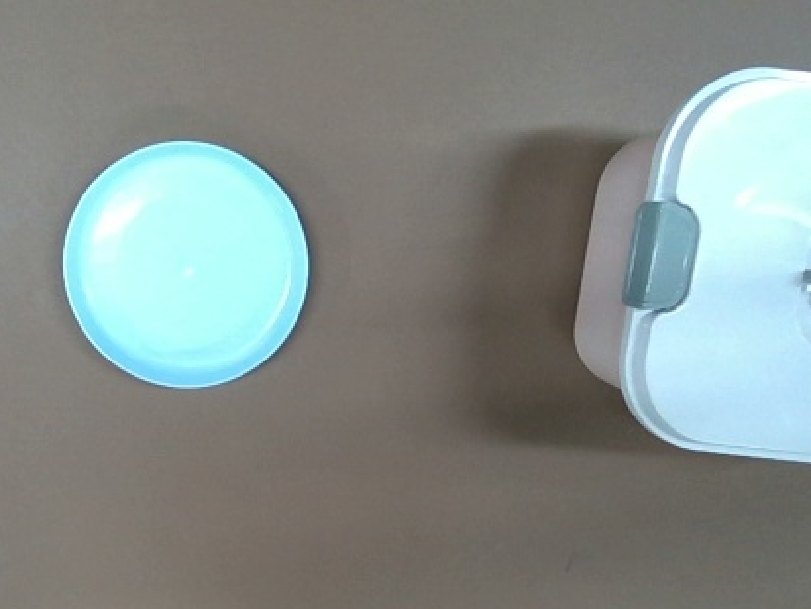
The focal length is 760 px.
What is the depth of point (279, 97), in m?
0.581
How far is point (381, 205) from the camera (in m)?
0.600
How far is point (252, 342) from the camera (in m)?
0.600
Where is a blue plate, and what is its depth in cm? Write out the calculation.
Position in the image: (183, 242)
Opposite edges: (185, 142), (185, 387)
Span in the image = 387 - 142 = 245 px
Physical span ~ 18.6 cm
Distance = focal length * physical span / span in the image = 760 * 18.6 / 245 = 57.7 cm
